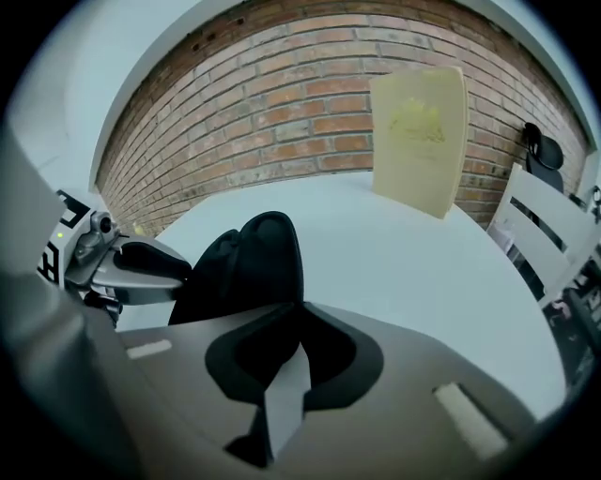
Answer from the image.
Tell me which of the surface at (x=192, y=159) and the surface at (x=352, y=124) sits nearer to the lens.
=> surface at (x=352, y=124)
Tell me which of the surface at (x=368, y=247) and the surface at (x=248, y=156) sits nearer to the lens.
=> surface at (x=368, y=247)
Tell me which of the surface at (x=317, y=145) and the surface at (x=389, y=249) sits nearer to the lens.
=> surface at (x=389, y=249)
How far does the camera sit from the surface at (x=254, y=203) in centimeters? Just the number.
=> 37.1
